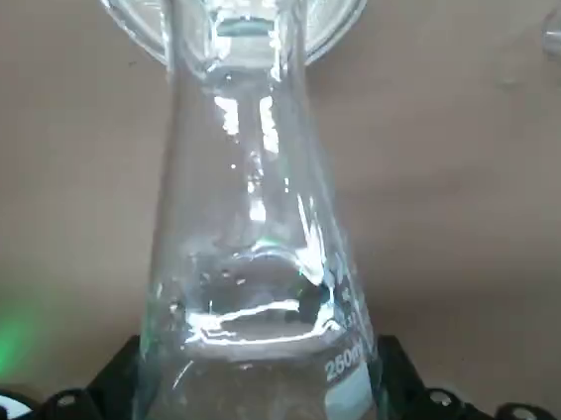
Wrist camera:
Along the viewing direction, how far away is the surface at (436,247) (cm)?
~49.6 cm.
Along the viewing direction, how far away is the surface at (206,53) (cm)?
~27.2 cm.
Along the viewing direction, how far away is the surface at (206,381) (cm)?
~22.1 cm.
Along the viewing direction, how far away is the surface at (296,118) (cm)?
~34.2 cm.
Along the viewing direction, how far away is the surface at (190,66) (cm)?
~28.4 cm.
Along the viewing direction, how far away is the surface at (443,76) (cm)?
~38.2 cm.
